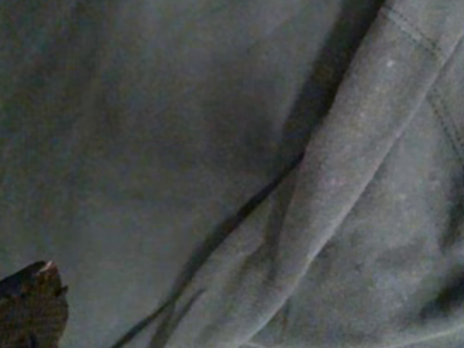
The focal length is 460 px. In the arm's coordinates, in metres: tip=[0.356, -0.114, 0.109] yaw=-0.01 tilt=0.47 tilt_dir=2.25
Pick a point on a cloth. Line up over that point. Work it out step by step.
Cloth: pixel (192, 104)
Where the gripper would land: (356, 186)
Gap right in the image ≈ -0.084 m
Gap up in the image ≈ 0.033 m
Image right, in the arm's axes = (cos(yaw), sin(yaw)) = (cos(-0.01), sin(-0.01)) = (1.000, -0.010)
Image up, in the arm's axes = (-sin(yaw), cos(yaw)) = (0.010, 1.000)
Move = gap right × image right + gap up × image up = -0.084 × (1.000, -0.010) + 0.033 × (0.010, 1.000) = (-0.084, 0.034) m
Goal = tip + move = (0.356, -0.114) + (-0.084, 0.034) = (0.272, -0.080) m
Length of the move = √((-0.084)² + 0.034²) = 0.091 m
Lined up before the move (within 0.02 m)? 0.091 ≥ 0.02, so no
